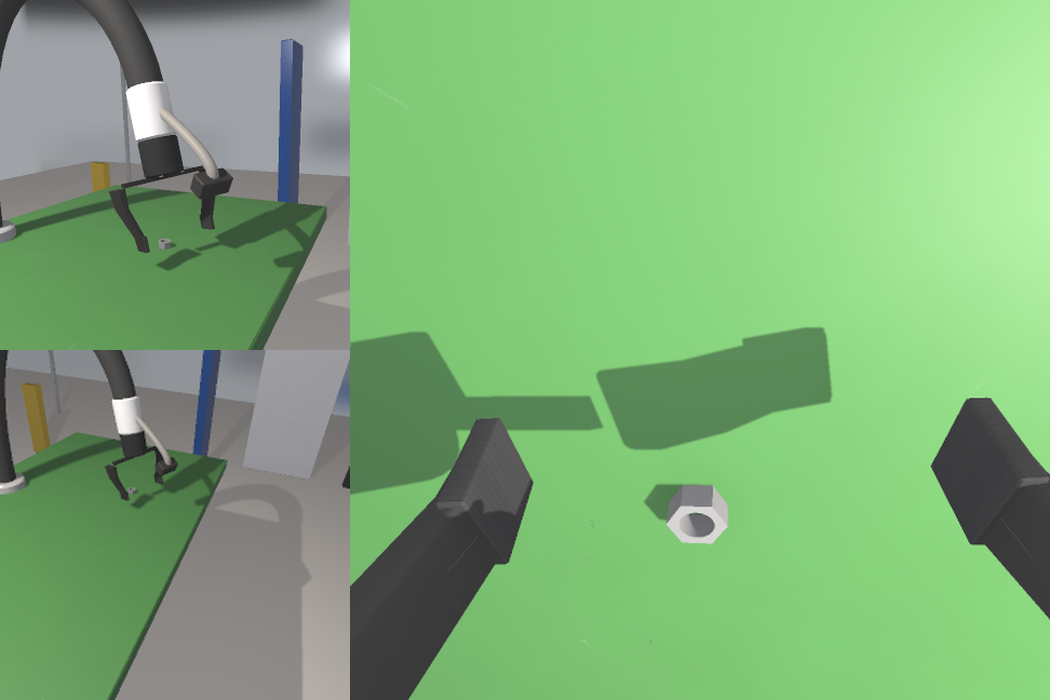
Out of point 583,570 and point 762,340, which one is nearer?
point 762,340

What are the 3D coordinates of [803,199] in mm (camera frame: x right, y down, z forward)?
(26, -38, 109)

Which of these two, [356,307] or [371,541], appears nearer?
[356,307]

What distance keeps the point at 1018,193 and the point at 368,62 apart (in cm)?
15.9

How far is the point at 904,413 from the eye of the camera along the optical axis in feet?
0.458

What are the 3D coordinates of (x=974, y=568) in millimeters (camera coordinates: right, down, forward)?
(111, 88, 174)

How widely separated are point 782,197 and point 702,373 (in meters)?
0.057

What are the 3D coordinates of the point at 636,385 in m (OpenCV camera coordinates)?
(-0.021, 0.012, 0.140)

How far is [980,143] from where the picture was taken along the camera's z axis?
0.101 meters

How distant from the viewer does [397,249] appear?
121 mm

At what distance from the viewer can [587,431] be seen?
0.491 feet

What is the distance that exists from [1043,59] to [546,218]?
12.2cm

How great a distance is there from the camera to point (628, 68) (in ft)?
0.319

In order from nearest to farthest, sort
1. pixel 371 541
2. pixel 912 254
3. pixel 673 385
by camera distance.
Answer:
pixel 912 254, pixel 673 385, pixel 371 541

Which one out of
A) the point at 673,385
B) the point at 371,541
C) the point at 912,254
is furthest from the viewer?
the point at 371,541

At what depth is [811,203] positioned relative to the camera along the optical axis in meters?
0.110

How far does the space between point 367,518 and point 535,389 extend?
10.7 centimetres

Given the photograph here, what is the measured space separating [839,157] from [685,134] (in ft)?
0.125

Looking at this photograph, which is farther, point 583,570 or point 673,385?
point 583,570

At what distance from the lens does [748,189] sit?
10.9cm

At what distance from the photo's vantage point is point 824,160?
0.343ft

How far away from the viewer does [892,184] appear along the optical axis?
4.19 inches

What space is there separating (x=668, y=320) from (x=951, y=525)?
0.440 feet
